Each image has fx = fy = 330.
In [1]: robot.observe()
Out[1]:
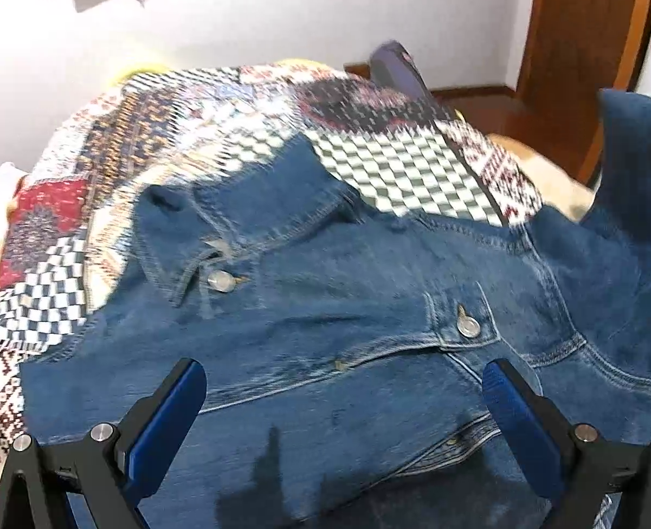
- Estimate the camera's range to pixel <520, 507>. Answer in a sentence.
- Pixel <520, 507> lies at roughly 12.2 centimeters from the camera.
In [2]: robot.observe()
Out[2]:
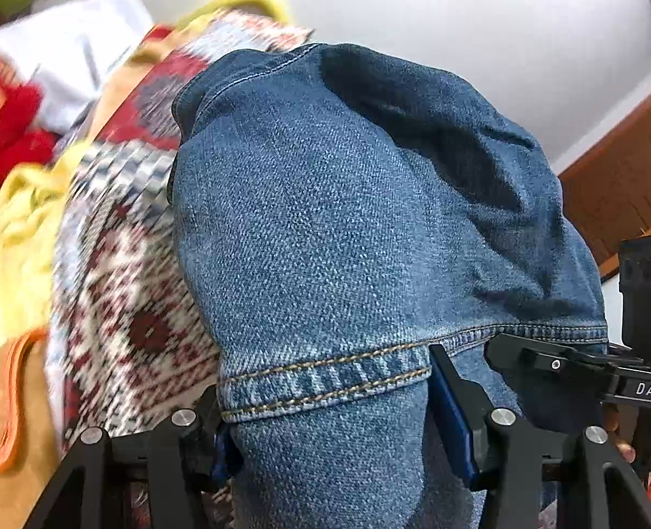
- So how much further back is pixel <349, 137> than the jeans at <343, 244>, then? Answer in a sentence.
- With the jeans at <343, 244> set to zero depth, pixel <349, 137> sits at 2.1 centimeters.
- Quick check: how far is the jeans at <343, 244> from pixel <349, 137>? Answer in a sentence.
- The jeans at <343, 244> and pixel <349, 137> sit about 4.8 centimeters from each other.
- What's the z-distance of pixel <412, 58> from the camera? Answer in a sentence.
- Pixel <412, 58> lies at roughly 130.4 centimeters from the camera.
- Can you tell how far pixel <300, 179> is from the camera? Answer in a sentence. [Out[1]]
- The camera is separated from pixel <300, 179> by 27.9 centimeters.
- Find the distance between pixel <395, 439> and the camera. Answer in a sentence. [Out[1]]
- The camera is separated from pixel <395, 439> by 18.1 centimeters.
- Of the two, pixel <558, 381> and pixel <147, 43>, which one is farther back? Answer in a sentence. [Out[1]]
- Comparing how far pixel <558, 381> and pixel <147, 43> are from the camera, the farther is pixel <147, 43>.
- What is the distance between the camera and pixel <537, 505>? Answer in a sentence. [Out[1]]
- The range from the camera to pixel <537, 505> is 11.7 centimeters.
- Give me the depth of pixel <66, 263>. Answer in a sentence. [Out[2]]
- Relative to the camera, pixel <66, 263> sits at a depth of 20.6 centimeters.
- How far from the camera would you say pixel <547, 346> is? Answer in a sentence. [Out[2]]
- Along the camera's viewing axis, pixel <547, 346> is 14.0 centimeters out.
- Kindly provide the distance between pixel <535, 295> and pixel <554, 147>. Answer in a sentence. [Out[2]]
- The vector from pixel <535, 295> to pixel <554, 147> has a length of 236.3 centimeters.
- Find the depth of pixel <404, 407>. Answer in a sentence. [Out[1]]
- From the lens, pixel <404, 407> is about 19.6 centimeters away.
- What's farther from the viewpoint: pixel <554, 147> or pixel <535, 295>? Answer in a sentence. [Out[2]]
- Between pixel <554, 147> and pixel <535, 295>, the one lying at greater depth is pixel <554, 147>.
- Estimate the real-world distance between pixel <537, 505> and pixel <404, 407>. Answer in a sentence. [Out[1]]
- Taking depth into account, pixel <537, 505> and pixel <404, 407> are 10.8 centimeters apart.
